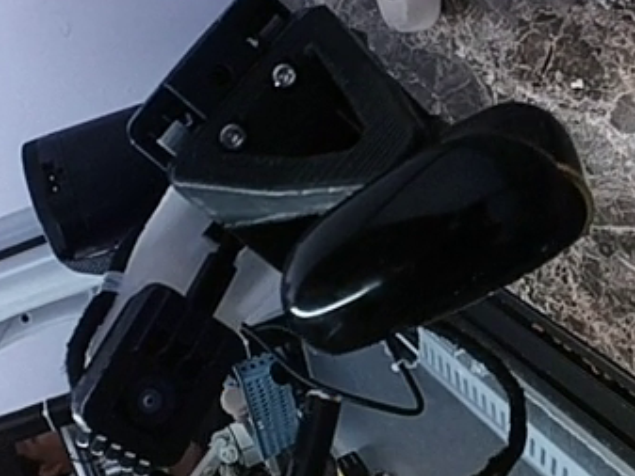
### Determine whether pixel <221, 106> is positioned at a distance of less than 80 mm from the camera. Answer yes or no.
no

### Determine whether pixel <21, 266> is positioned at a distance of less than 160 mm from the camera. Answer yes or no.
no

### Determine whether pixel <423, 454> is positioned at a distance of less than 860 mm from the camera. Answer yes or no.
yes

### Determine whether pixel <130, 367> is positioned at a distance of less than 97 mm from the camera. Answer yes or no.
no

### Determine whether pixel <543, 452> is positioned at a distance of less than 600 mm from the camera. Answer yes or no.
yes

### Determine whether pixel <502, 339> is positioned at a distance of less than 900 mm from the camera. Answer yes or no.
yes

